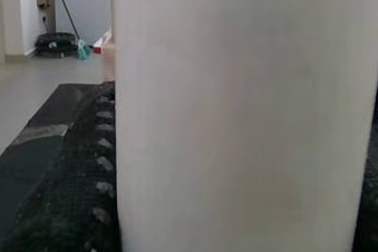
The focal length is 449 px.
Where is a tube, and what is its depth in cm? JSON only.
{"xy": [255, 74], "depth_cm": 5.5}
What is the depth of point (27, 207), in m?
0.060
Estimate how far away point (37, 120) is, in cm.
65.3
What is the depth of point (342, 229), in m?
0.058
